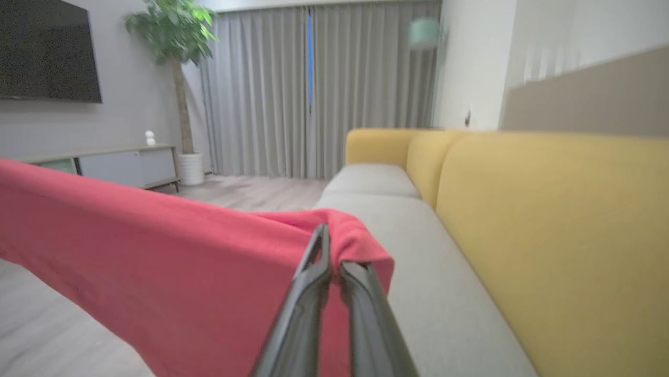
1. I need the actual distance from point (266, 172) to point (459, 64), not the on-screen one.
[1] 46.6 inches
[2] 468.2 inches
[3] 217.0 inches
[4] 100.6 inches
[4]
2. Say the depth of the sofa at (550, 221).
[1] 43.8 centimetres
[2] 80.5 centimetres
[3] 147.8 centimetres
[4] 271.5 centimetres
[1]
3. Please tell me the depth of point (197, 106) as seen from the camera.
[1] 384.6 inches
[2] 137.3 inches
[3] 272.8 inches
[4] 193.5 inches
[2]
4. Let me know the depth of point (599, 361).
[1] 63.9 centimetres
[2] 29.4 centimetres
[2]
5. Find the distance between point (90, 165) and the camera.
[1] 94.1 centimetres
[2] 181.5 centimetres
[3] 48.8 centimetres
[2]
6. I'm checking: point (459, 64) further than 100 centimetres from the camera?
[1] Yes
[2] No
[1]
